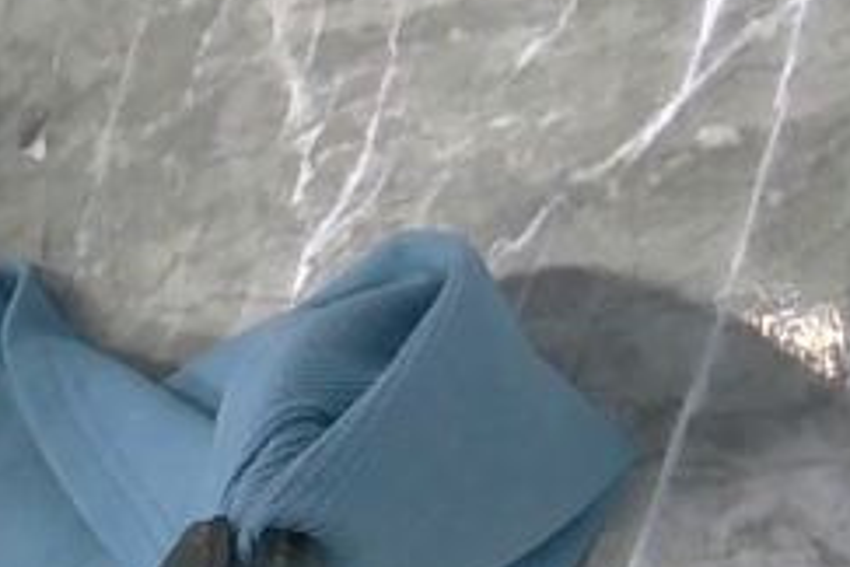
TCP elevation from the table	6.8 inches
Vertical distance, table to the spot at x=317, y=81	0.0 inches
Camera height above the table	11.5 inches
